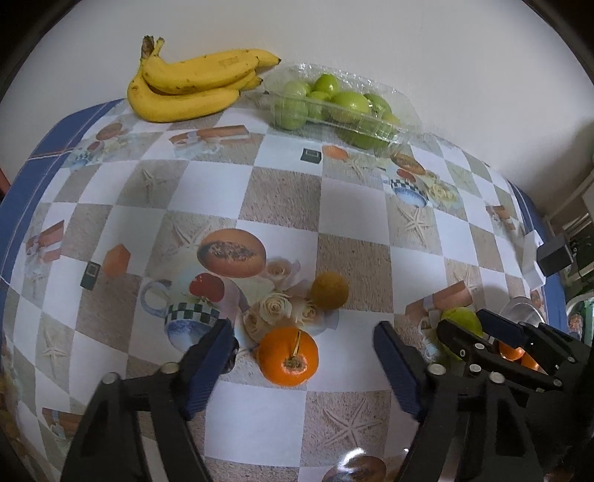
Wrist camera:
**Question:** Is it point (212, 360) or point (236, 240) that's closer to the camera?
**Answer:** point (212, 360)

**Question:** What's the range from the camera to point (458, 373)?
**Answer:** It's about 15.7cm away.

**Question:** Distance between point (212, 360) and point (354, 391) please
**Answer:** It comes to 11.1cm.

**Question:** what depth is point (441, 357) at
**Answer:** Somewhere near 16.2cm.

